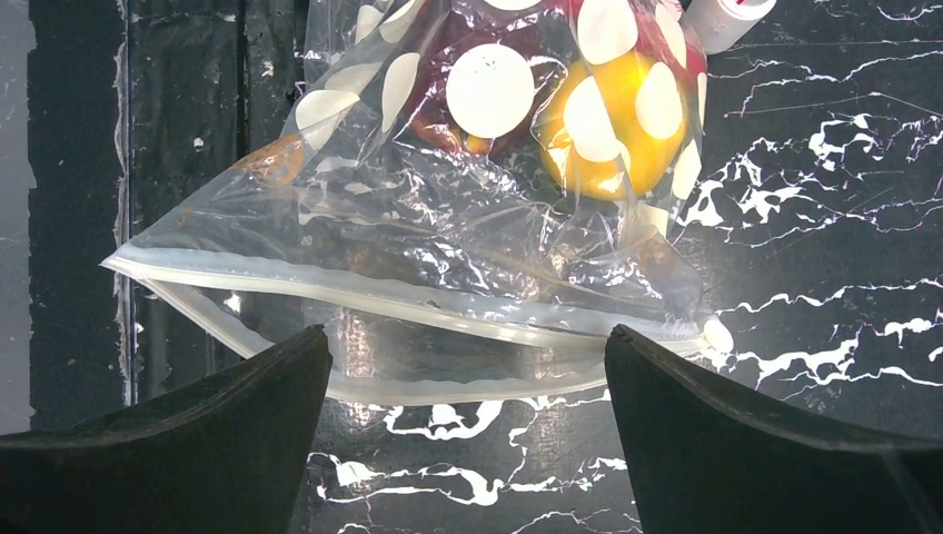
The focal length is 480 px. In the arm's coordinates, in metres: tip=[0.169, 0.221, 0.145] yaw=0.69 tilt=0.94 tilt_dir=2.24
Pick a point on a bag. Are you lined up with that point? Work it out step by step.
Bag: pixel (443, 223)
Going straight down, the gripper lands at: (466, 333)
Offset right in the picture: about -0.008 m
Offset up in the picture: about 0.035 m
Picture right, in the arm's axes = (cos(yaw), sin(yaw)) = (cos(0.69), sin(0.69)) = (0.771, 0.637)
Picture up, in the arm's axes = (-sin(yaw), cos(yaw)) = (-0.637, 0.771)
Move = offset right * picture right + offset up * picture up = -0.008 * (0.771, 0.637) + 0.035 * (-0.637, 0.771) = (-0.028, 0.022) m
Target = tip + move = (0.169, 0.221) + (-0.028, 0.022) = (0.141, 0.243) m
Distance to move = sqrt((-0.028)^2 + 0.022^2) = 0.036 m
Lined up (within 0.02 m)? 0.036 >= 0.02, so no
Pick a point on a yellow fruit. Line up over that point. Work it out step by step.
Yellow fruit: pixel (587, 177)
Going straight down, the gripper lands at: (466, 333)
Offset right in the picture: about 0.043 m
Offset up in the picture: about 0.053 m
Picture right, in the arm's axes = (cos(yaw), sin(yaw)) = (cos(0.69), sin(0.69)) = (0.771, 0.637)
Picture up, in the arm's axes = (-sin(yaw), cos(yaw)) = (-0.637, 0.771)
Move = offset right * picture right + offset up * picture up = 0.043 * (0.771, 0.637) + 0.053 * (-0.637, 0.771) = (-0.001, 0.068) m
Target = tip + move = (0.169, 0.221) + (-0.001, 0.068) = (0.168, 0.289) m
Distance to move = sqrt((-0.001)^2 + 0.068^2) = 0.068 m
Lined up before moving (within 0.02 m)? 0.068 >= 0.02, so no
